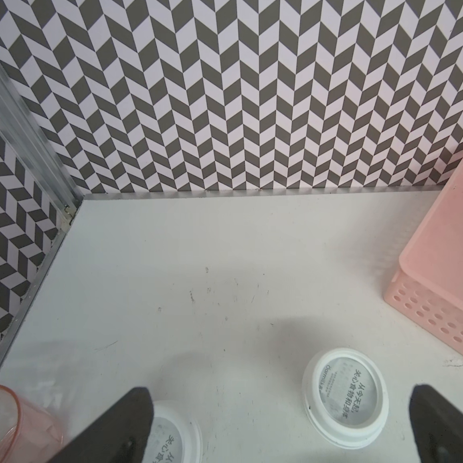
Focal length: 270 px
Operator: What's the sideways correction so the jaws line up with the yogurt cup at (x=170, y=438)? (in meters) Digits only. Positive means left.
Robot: +0.071
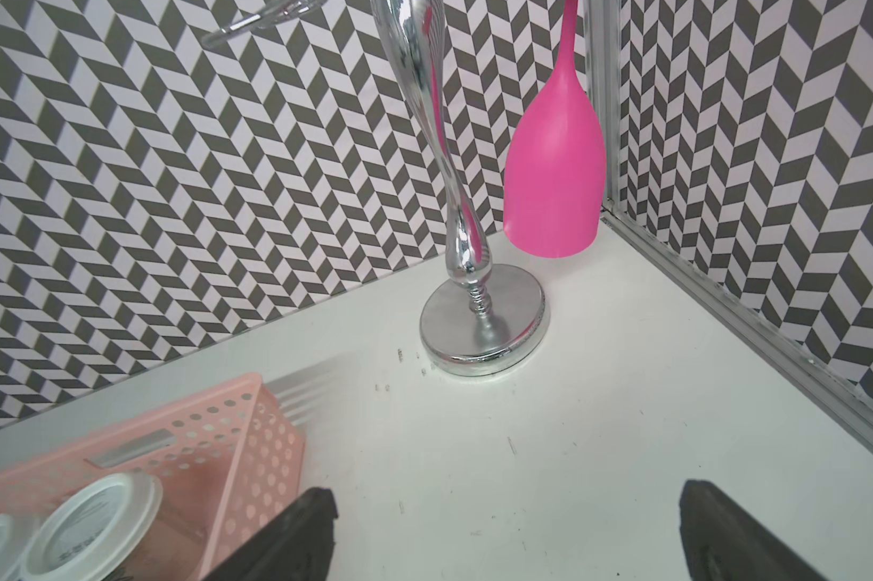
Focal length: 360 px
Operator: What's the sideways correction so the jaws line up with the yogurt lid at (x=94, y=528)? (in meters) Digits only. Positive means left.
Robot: +0.268
